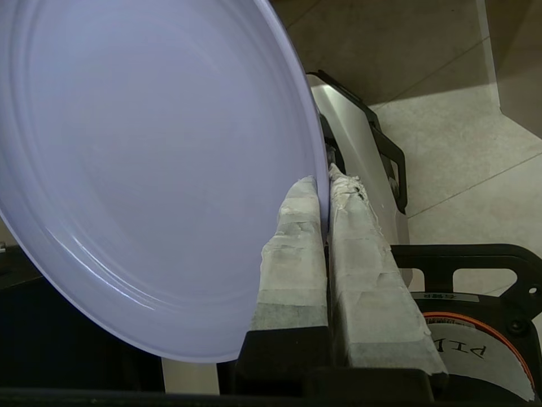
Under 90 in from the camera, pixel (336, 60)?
yes
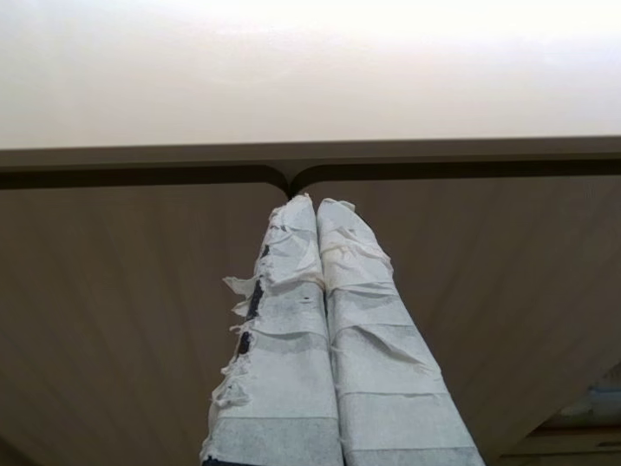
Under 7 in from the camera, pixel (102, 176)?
no
